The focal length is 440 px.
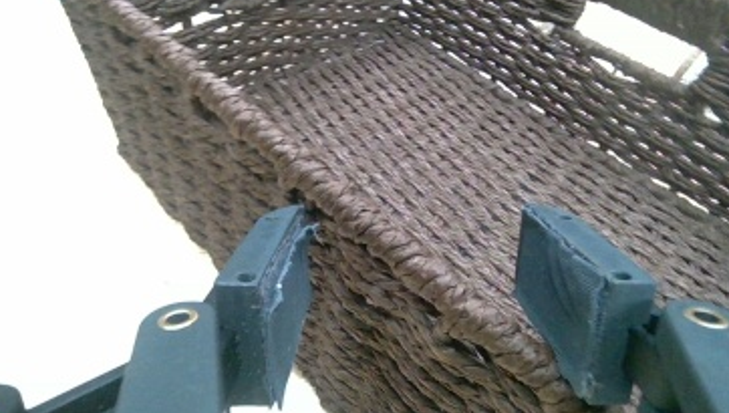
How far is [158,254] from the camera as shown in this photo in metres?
0.224

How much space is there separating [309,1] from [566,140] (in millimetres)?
200

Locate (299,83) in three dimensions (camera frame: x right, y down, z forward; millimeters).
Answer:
(-45, -85, 304)

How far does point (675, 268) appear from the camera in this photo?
23.1cm

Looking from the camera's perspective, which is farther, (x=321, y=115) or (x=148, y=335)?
(x=321, y=115)

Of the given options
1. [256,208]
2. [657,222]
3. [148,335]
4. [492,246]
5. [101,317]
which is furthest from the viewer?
[657,222]

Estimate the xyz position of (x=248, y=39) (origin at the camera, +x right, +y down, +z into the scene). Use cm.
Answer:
(-7.4, -10.7, 28.3)

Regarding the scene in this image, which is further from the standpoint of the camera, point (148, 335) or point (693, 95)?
point (693, 95)

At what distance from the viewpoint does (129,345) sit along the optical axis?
193mm

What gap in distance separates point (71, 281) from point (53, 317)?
1.9cm

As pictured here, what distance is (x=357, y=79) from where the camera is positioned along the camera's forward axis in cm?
31.3

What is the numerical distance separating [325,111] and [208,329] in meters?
0.237

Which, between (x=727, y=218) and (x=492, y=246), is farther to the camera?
(x=727, y=218)

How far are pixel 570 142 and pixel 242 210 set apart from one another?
0.760 feet

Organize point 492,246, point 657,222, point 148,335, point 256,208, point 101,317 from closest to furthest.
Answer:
point 148,335 → point 256,208 → point 101,317 → point 492,246 → point 657,222

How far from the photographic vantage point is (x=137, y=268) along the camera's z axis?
0.714 feet

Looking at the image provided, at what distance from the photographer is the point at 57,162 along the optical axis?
257 mm

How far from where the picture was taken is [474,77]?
0.331 metres

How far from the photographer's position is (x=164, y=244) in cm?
22.8

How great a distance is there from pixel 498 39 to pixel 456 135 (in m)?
0.093

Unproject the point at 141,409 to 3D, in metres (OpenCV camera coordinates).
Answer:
(-0.026, 0.024, 0.051)

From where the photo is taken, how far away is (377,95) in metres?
0.304

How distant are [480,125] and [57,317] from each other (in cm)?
26.1
